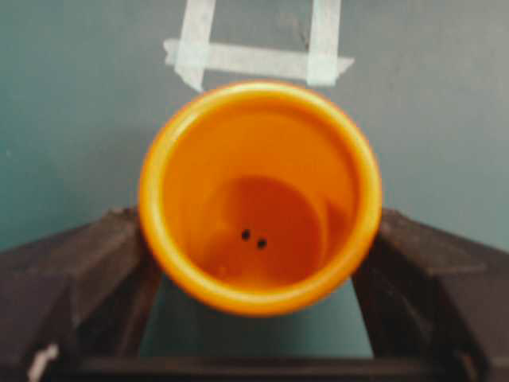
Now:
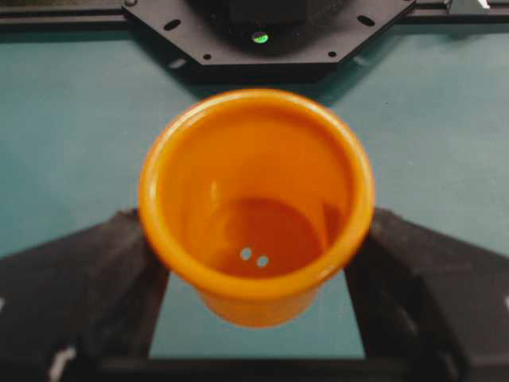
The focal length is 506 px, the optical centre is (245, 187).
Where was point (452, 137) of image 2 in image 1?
out of view
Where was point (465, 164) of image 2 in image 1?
out of view
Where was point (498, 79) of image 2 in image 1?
out of view
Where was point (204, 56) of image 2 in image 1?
out of view
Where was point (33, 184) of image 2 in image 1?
out of view
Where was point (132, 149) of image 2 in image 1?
out of view
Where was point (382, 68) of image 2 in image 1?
out of view
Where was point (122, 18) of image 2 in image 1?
out of view
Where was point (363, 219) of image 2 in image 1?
moved
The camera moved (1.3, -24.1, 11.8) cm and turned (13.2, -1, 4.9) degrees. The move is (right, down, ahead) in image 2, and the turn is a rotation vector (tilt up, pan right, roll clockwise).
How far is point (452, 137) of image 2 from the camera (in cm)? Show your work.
Match in image 1: out of view, so can't triangulate
Depth by eye ≈ 28.2 cm
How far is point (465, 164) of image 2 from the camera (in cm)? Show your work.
Match in image 1: out of view, so can't triangulate
Depth by eye ≈ 27.0 cm
